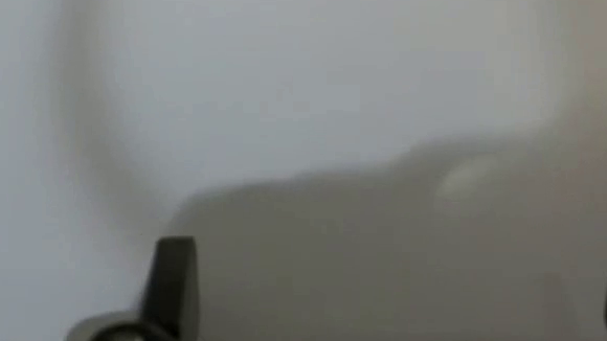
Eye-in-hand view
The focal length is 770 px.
**Question:** How far does the camera sit from the spot at pixel [561, 108]?
**Answer:** Around 24.8cm

**Question:** Please report the distance between the lens and the spot at pixel [504, 28].
**Answer:** Around 26.2cm

**Question:** What's the distance from my viewpoint to the spot at pixel [310, 173]?
**Answer:** Around 20.3cm

